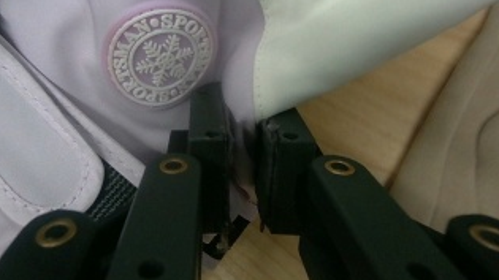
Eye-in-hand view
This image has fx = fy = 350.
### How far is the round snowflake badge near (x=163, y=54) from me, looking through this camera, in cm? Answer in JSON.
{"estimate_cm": 8}

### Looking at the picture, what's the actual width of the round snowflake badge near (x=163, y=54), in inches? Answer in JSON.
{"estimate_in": 1}

